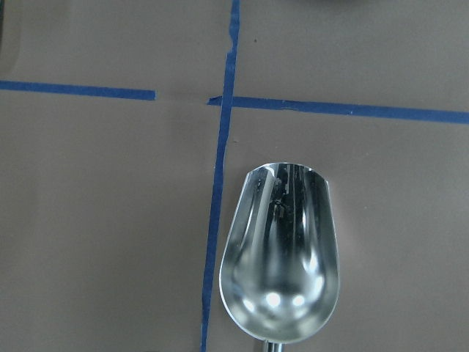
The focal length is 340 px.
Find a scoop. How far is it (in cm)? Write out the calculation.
Position in the image: (279, 270)
Endpoints: (223, 257), (337, 257)
Size in pixels = 337 - 223 = 114 px
Actual size ≈ 10.1 cm
Distance from the camera = focal length * actual size / size in pixels = 340 * 10.1 / 114 = 30.1 cm
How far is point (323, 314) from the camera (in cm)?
29.0
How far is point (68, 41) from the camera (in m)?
0.349
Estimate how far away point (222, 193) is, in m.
0.328
